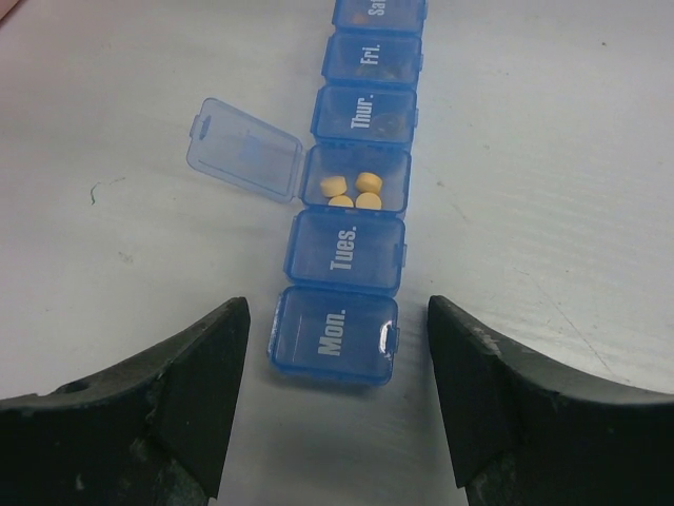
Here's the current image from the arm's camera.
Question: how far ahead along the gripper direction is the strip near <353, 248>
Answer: 0.008 m along the approach axis.

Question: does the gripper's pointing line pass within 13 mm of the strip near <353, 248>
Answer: no

